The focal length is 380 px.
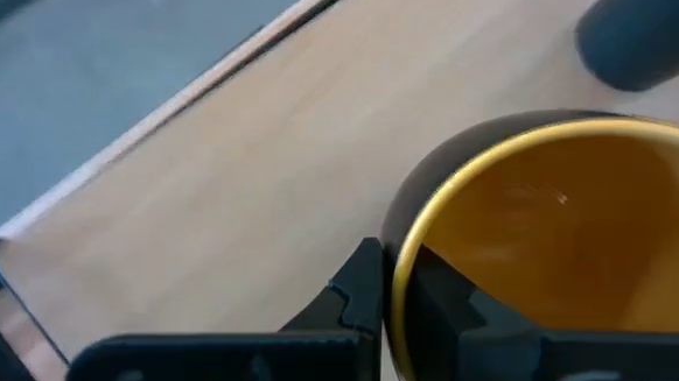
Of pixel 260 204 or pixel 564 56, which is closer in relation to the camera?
pixel 260 204

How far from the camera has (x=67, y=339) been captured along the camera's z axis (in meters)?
0.17

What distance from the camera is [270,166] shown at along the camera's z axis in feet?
0.64

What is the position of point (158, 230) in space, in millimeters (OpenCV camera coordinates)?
(-88, 19, 187)

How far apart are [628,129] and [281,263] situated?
150 millimetres

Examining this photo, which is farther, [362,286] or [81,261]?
[81,261]

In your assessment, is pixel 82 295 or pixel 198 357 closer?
pixel 198 357

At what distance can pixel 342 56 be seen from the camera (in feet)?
0.69

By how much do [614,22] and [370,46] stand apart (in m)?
0.12

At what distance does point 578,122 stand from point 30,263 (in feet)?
0.73

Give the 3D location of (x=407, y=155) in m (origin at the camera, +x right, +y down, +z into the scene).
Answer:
(0.037, -0.019, 0.202)

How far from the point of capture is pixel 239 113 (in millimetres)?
201

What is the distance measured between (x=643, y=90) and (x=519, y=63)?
0.231ft

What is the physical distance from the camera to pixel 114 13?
0.90 metres

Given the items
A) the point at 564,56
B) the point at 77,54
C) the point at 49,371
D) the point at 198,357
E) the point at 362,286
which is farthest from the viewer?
the point at 77,54

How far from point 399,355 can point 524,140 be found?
53mm

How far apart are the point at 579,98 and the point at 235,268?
215 millimetres

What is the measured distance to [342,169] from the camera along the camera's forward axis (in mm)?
198

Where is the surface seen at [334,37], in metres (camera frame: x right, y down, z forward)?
(-0.003, -0.087, 0.214)

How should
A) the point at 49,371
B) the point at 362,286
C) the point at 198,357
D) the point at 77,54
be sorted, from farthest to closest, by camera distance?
the point at 77,54 → the point at 49,371 → the point at 362,286 → the point at 198,357

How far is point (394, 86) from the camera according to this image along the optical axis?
0.21m

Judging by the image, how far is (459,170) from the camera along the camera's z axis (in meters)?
0.08

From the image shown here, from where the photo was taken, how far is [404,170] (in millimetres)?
200
